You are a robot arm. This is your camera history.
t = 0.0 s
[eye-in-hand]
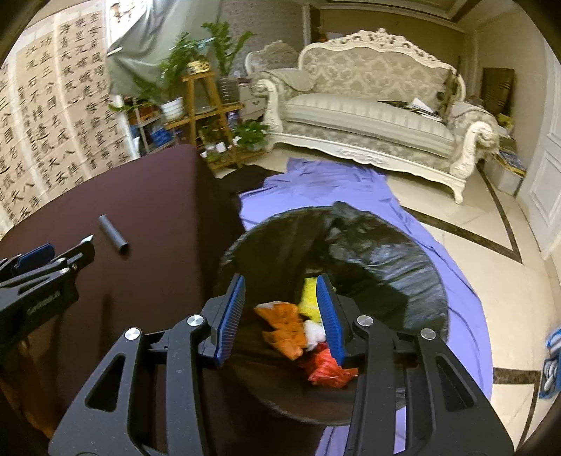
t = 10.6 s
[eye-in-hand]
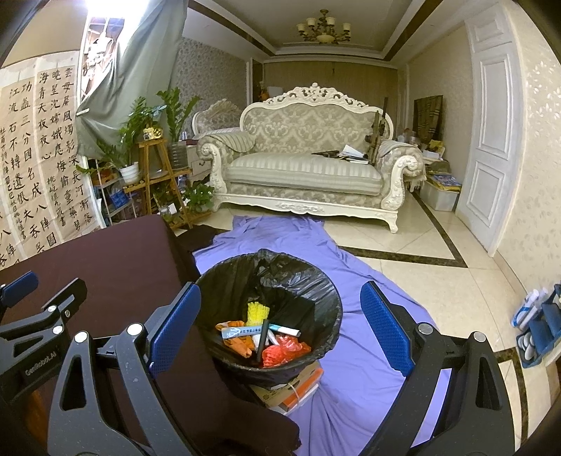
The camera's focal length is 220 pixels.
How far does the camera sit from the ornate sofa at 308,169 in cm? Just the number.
157.4
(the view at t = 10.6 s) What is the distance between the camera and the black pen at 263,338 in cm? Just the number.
39.7
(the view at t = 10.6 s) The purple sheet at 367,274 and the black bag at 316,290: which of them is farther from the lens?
purple sheet
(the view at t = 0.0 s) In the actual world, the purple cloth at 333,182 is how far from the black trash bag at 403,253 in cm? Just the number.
115.6
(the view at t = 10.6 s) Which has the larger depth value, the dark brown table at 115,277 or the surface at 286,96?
surface at 286,96
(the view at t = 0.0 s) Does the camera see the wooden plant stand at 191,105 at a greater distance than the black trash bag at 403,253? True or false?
True.
